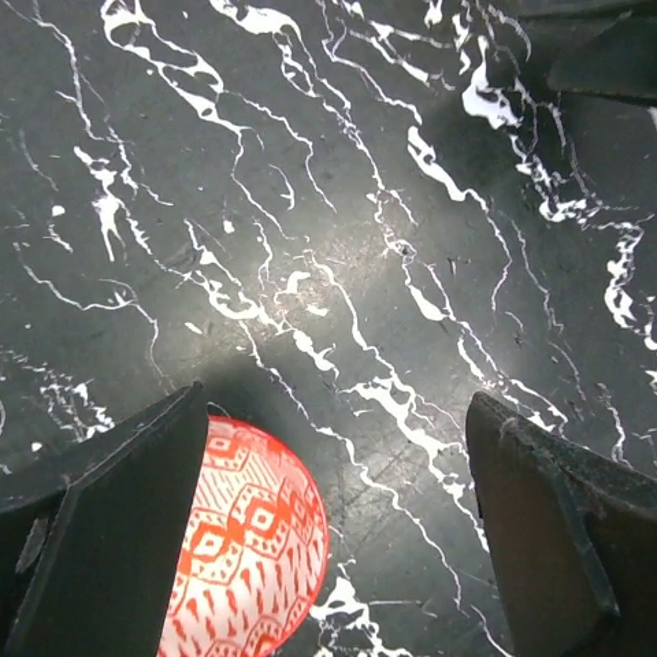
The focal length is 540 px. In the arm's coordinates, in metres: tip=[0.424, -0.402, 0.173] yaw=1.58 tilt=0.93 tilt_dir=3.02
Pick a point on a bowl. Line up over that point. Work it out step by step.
Bowl: pixel (245, 609)
Spot straight below the gripper: (291, 379)
Gap right in the picture ≈ -0.025 m
Gap up in the picture ≈ -0.075 m
Picture right, in the arm's axes = (cos(yaw), sin(yaw)) = (cos(1.58), sin(1.58)) = (-0.009, 1.000)
Picture up, in the arm's axes = (-sin(yaw), cos(yaw)) = (-1.000, -0.009)
Move = gap right × picture right + gap up × picture up = -0.025 × (-0.009, 1.000) + (-0.075) × (-1.000, -0.009) = (0.075, -0.024) m
Target = tip + move = (0.424, -0.402) + (0.075, -0.024) = (0.499, -0.426) m
Length of the move = √(0.075² + (-0.024)²) = 0.079 m
Lined up before the move (within 0.02 m)? 0.079 ≥ 0.02, so no
